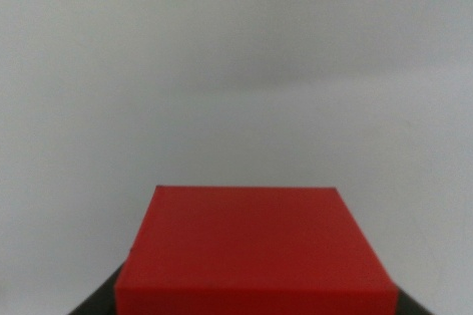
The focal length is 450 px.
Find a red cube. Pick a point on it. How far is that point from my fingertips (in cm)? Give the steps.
Where the fingertips would meet: pixel (245, 300), depth ≈ 11.9 cm
Red cube: pixel (255, 271), depth ≈ 9.3 cm
Forward = object depth - fingertip depth = 9.3 - 11.9 = -2.6 cm
Right of the fingertips ≈ 0.1 cm
Down from the fingertips ≈ -1.3 cm
Distance = sqrt(forward^2 + right^2 + down^2) = sqrt((-2.6)^2 + 0.1^2 + (-1.3)^2) = 2.9 cm
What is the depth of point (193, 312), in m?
0.088
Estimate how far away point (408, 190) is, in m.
0.209
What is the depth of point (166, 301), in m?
0.088
